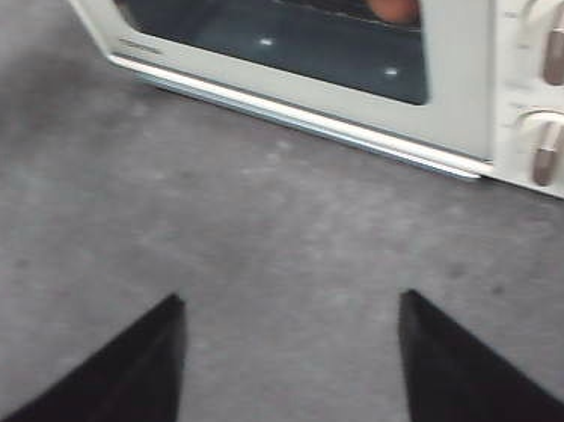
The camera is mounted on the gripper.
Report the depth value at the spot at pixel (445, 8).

The camera is 295 millimeters from the spot at pixel (445, 8).

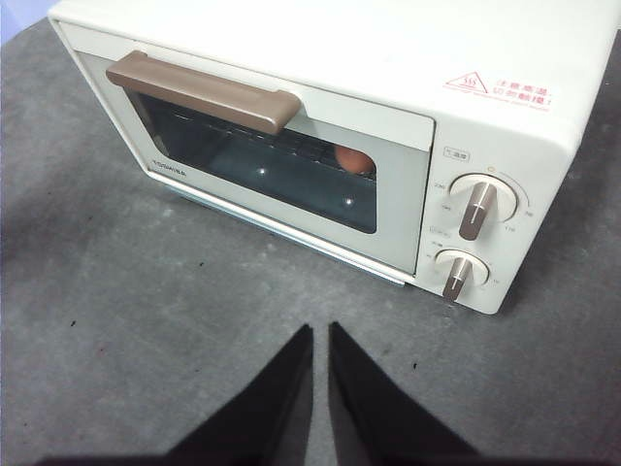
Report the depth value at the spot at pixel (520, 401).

The camera is 323 millimeters from the spot at pixel (520, 401).

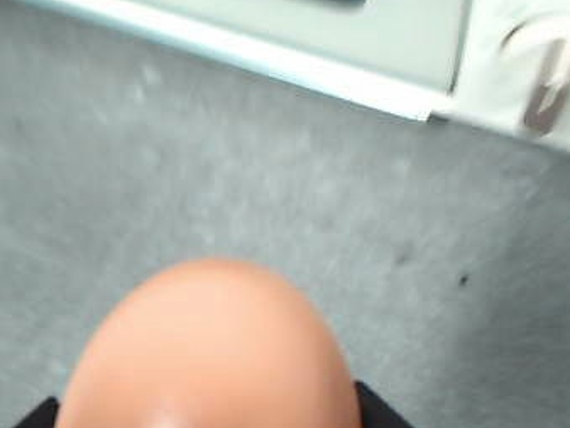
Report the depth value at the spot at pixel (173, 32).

The camera is 321 millimeters from the spot at pixel (173, 32).

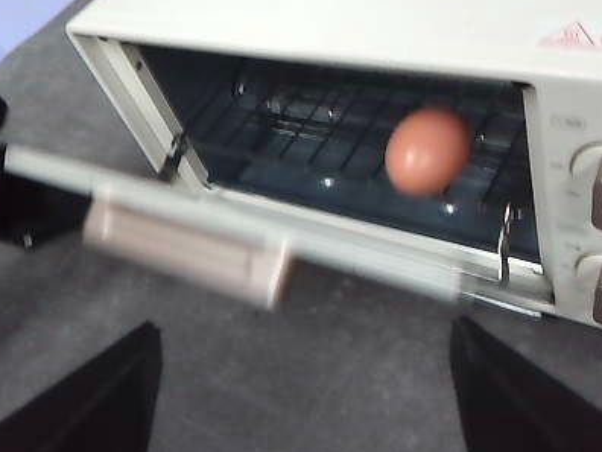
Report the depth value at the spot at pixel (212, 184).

The camera is 527 millimeters from the spot at pixel (212, 184).

